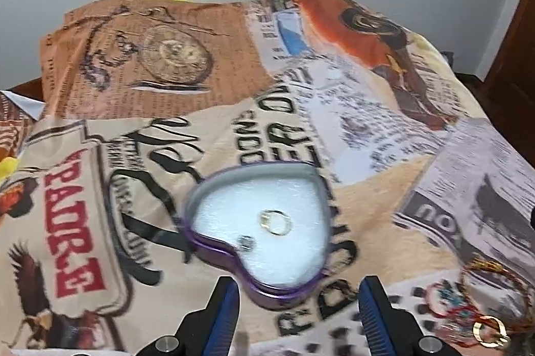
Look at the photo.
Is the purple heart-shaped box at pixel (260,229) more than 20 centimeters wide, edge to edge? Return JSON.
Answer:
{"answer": false}
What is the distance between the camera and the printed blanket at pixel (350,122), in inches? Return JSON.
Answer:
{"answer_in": 12.3}
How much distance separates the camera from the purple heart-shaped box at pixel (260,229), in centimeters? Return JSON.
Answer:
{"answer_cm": 20.6}
